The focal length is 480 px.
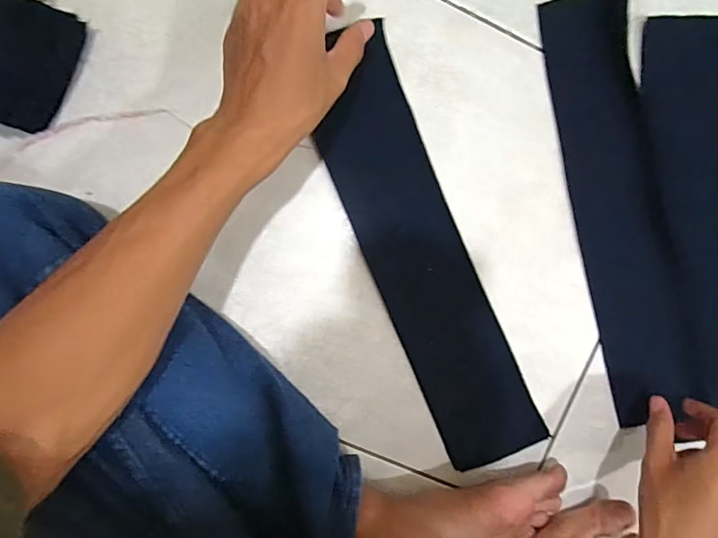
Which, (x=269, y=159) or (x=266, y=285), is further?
(x=266, y=285)

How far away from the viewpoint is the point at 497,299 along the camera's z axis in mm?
430

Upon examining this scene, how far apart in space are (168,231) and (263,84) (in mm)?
107

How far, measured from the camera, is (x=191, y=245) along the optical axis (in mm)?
305

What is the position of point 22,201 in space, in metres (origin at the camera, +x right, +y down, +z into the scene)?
(-0.212, -0.043, 0.334)

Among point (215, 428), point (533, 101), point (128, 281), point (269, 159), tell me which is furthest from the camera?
point (533, 101)

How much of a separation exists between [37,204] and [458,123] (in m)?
0.320

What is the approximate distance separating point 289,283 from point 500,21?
29.8 cm

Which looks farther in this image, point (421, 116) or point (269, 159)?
point (421, 116)

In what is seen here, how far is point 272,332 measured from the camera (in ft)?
1.426

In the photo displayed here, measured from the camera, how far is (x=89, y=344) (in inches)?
11.03

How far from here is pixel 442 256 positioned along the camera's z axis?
16.86 inches

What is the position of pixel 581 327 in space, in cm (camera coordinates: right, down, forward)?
(21.0, 5.5, 42.9)

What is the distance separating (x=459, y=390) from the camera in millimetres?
435

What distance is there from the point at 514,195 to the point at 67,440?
36.4cm

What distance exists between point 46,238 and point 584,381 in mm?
442

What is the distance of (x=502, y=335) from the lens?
43.3cm

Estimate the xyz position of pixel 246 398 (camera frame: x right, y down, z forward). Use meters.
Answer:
(-0.085, 0.101, 0.388)

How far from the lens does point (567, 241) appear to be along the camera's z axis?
42.4cm

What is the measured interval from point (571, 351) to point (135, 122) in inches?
17.03

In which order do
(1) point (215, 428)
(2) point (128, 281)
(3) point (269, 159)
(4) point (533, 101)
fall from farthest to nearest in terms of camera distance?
(4) point (533, 101), (1) point (215, 428), (3) point (269, 159), (2) point (128, 281)

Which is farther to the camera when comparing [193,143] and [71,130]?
[71,130]

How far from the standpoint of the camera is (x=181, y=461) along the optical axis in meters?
0.353
